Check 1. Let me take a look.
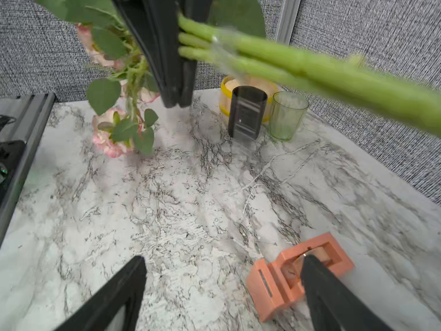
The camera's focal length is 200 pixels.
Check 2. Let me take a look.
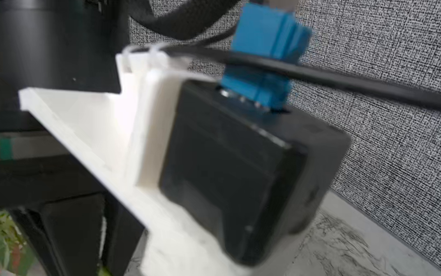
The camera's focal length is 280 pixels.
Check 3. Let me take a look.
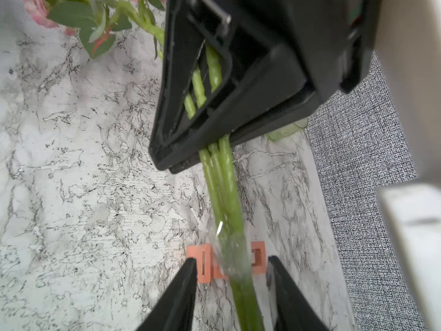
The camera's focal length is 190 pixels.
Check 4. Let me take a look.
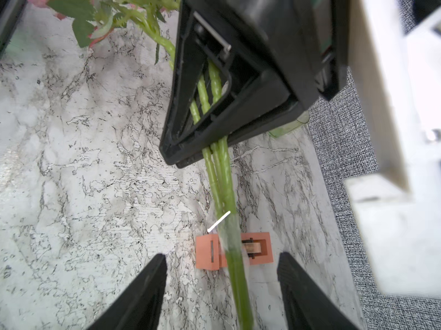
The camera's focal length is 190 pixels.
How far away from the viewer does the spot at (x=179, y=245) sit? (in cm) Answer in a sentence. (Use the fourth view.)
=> The camera sees the spot at (x=179, y=245) at a depth of 30.1 cm.
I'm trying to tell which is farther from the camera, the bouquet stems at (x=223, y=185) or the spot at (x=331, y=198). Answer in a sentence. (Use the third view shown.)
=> In terms of distance to the camera, between the bouquet stems at (x=223, y=185) and the spot at (x=331, y=198) the larger belongs to the spot at (x=331, y=198).
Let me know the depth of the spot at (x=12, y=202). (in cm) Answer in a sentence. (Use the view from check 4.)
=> The z-distance from the camera to the spot at (x=12, y=202) is 22.5 cm.
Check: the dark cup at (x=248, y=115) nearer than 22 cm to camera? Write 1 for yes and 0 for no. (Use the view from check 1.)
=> 0
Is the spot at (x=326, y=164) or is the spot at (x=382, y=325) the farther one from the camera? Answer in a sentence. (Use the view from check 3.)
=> Measured from the camera, the farther of the spot at (x=326, y=164) and the spot at (x=382, y=325) is the spot at (x=326, y=164).
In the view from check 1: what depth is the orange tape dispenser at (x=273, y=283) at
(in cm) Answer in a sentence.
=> The camera is separated from the orange tape dispenser at (x=273, y=283) by 21.0 cm.
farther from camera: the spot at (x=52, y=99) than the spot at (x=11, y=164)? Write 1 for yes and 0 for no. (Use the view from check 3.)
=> 1
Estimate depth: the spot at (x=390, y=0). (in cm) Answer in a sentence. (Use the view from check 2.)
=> The spot at (x=390, y=0) has a depth from the camera of 52.5 cm.
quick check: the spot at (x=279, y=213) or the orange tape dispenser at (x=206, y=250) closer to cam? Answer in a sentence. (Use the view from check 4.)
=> Between the spot at (x=279, y=213) and the orange tape dispenser at (x=206, y=250), the lens is nearest to the orange tape dispenser at (x=206, y=250).
